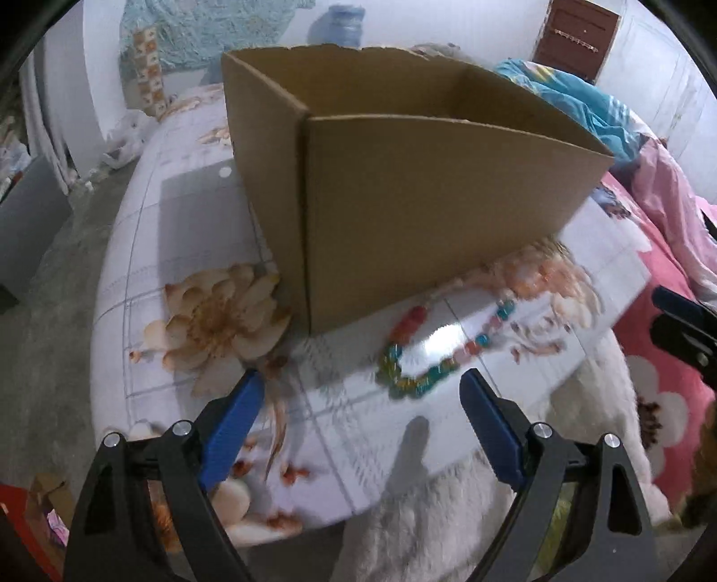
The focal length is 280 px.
Question: I want to know how far the open cardboard box at (426, 197) is from the camera.
Answer: Looking through the camera, the open cardboard box at (426, 197) is about 8.8 cm away.

Question: Tell me the distance from the viewpoint to the glossy flower-print table at (188, 215).
Answer: Along the camera's viewing axis, the glossy flower-print table at (188, 215) is 17.9 cm out.

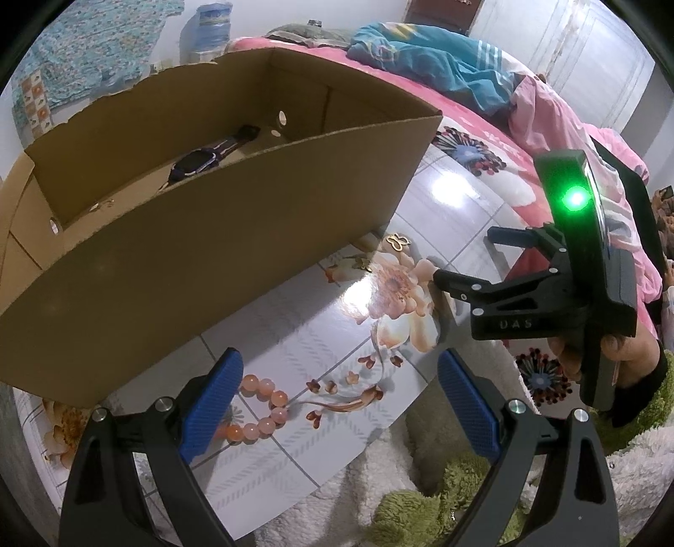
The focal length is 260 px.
Question: I want to know how far the spot at pixel (428, 231) is from the camera.
Answer: Looking through the camera, the spot at pixel (428, 231) is about 23.4 cm away.

Question: Tell me the distance from the viewpoint to the spot at pixel (349, 349).
Answer: Along the camera's viewing axis, the spot at pixel (349, 349) is 16.5 cm out.

